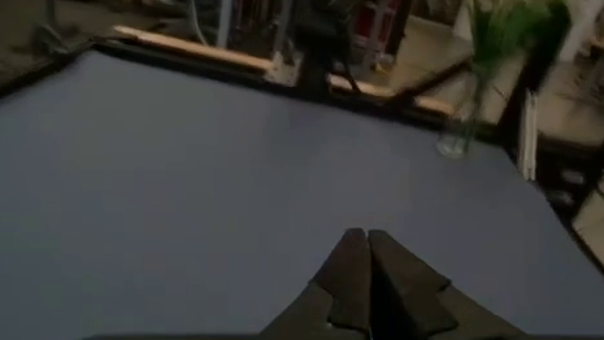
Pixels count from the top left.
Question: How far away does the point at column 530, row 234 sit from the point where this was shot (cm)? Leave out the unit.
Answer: 50.2

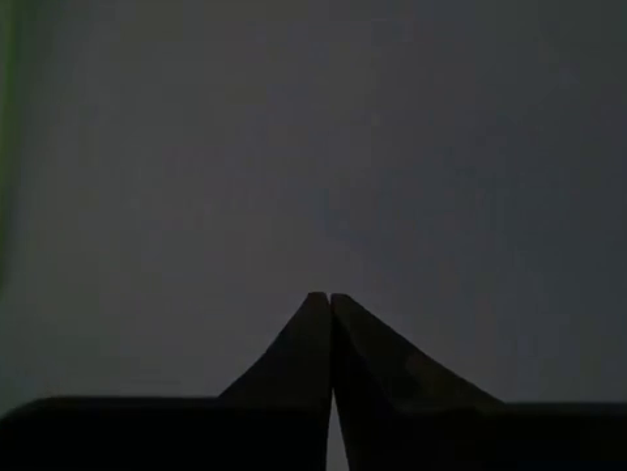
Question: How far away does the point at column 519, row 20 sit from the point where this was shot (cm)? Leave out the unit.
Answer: 12.8

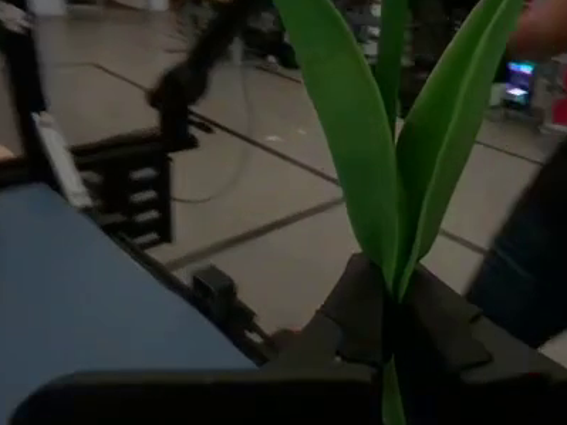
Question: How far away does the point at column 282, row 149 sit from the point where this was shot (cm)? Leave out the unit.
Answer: 339.2

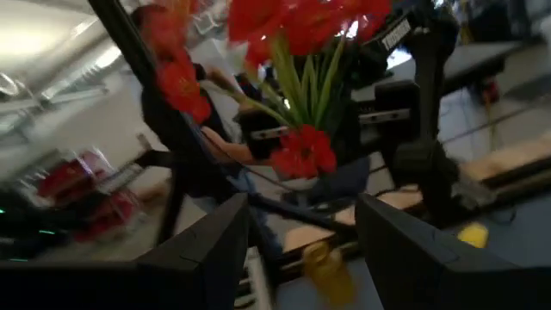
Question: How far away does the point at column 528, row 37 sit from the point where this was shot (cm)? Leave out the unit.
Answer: 351.5

